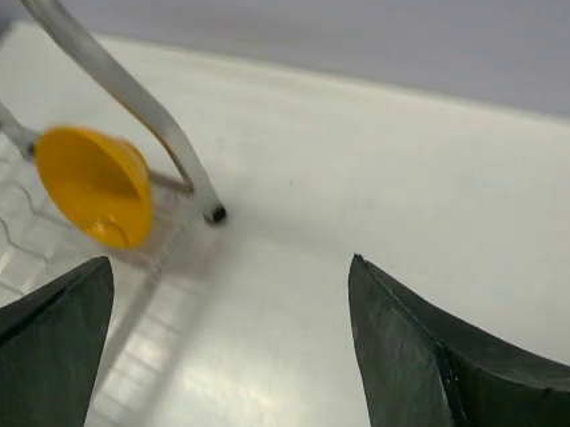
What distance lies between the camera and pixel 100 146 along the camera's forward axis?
421 mm

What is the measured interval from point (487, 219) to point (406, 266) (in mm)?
92

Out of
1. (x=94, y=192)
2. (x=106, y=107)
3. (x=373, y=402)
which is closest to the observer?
(x=373, y=402)

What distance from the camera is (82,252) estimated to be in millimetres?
551

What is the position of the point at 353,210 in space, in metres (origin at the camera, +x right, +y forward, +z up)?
(0.068, 0.538, 0.004)

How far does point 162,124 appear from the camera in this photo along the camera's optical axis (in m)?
0.409

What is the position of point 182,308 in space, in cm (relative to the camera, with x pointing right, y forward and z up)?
(-10.0, 50.5, -9.3)

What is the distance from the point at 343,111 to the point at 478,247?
214 millimetres

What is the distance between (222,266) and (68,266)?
0.554ft

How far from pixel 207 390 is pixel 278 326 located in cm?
8.5

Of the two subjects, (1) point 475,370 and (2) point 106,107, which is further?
(2) point 106,107

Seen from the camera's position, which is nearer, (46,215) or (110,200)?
(110,200)

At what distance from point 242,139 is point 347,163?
12.6cm

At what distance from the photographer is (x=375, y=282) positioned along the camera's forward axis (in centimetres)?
12.3

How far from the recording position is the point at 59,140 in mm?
440

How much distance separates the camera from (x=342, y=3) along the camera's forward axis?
19.97 inches

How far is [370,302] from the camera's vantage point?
124mm

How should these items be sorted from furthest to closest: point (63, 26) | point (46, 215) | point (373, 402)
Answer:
point (46, 215) → point (63, 26) → point (373, 402)

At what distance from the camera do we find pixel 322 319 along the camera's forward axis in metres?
0.483

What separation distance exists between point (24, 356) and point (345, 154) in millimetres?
506

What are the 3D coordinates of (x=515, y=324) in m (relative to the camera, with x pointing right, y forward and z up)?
(0.195, 0.459, -0.094)

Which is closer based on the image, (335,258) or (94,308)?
(94,308)

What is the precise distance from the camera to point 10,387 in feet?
0.277
